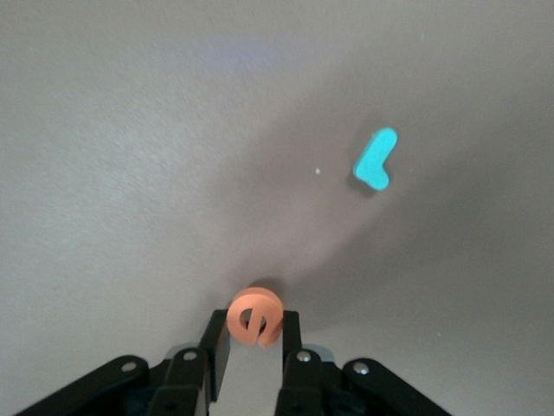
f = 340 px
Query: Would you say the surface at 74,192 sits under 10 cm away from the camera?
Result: no
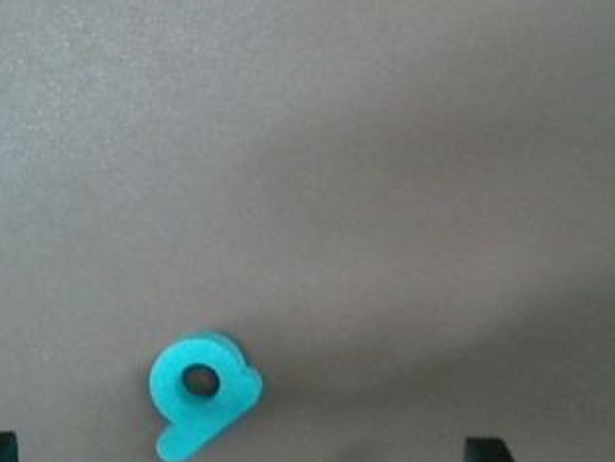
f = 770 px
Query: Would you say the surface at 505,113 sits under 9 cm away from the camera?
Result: no
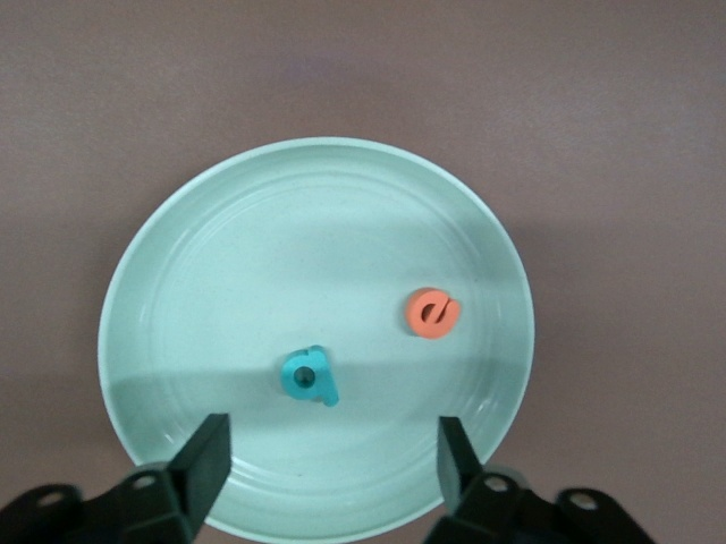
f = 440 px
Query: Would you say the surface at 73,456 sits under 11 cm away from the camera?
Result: no
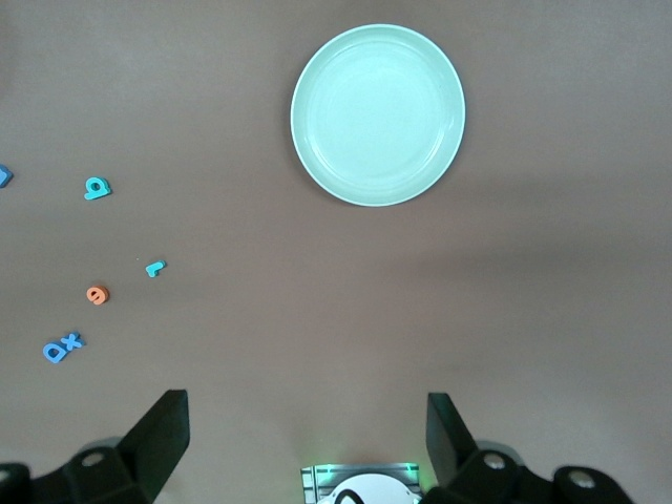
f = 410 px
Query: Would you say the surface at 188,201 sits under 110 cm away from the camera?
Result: yes
